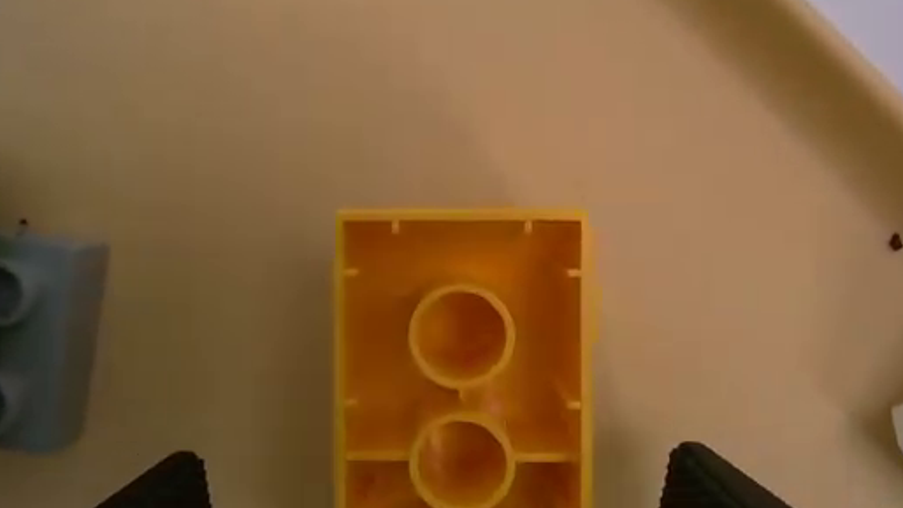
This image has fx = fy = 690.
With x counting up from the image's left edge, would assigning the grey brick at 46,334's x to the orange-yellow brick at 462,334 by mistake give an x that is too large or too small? too small
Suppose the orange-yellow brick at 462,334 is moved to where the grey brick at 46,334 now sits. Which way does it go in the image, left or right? left
